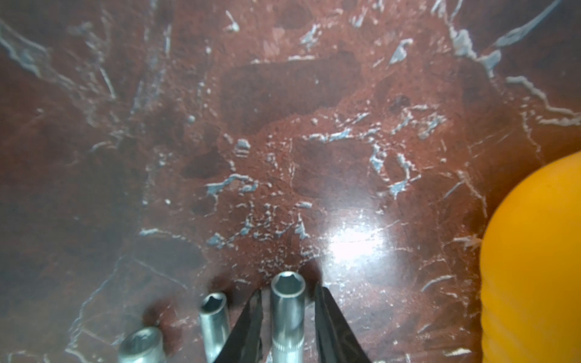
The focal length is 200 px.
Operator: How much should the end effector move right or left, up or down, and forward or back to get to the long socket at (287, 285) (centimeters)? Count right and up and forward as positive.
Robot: [-0.1, 0.9, -0.2]
